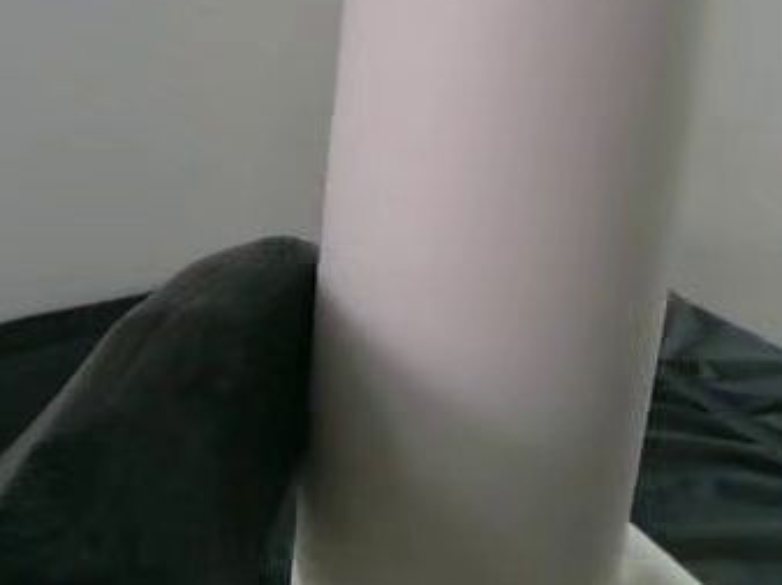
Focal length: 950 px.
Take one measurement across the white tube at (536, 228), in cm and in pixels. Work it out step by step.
True size ≈ 3.0 cm
Edge pixels: (327, 209), (663, 240)
Size in pixels = √((663 − 327)² + (240 − 209)²) = 337 px
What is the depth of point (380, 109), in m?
0.079
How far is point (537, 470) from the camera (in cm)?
7.9
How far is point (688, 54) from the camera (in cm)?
7.8
